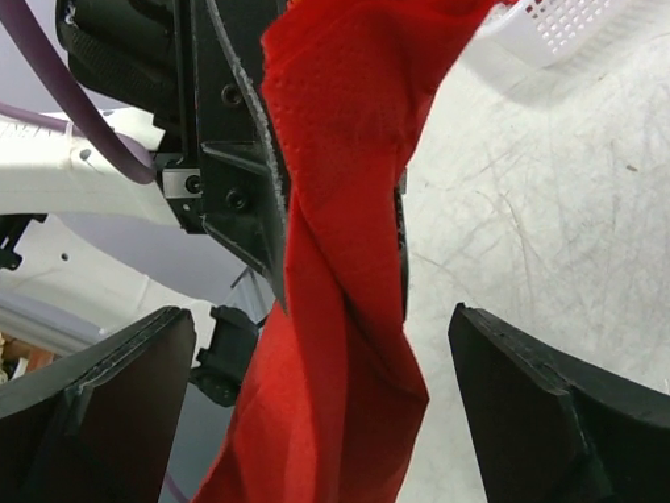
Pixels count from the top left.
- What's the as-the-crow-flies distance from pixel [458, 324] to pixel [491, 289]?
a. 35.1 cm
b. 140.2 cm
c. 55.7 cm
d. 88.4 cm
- a
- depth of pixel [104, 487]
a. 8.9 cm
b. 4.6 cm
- a
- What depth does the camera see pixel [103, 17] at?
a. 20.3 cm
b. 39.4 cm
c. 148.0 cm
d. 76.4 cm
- a
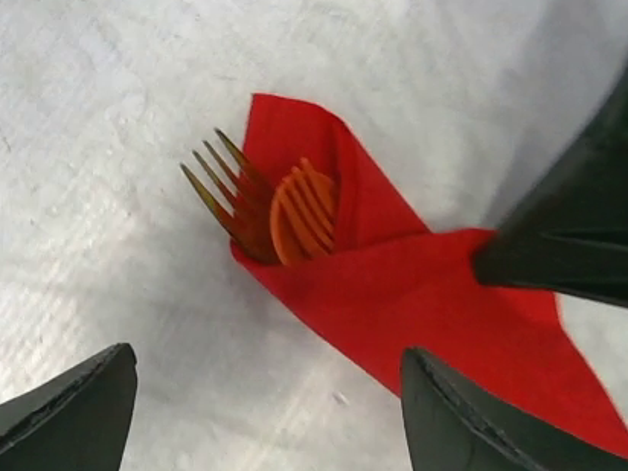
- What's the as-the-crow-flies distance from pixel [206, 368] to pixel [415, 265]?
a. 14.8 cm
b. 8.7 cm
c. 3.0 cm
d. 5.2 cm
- b
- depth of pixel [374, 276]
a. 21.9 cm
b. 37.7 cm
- a
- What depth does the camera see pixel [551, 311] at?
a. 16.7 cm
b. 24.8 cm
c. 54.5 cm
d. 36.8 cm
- b
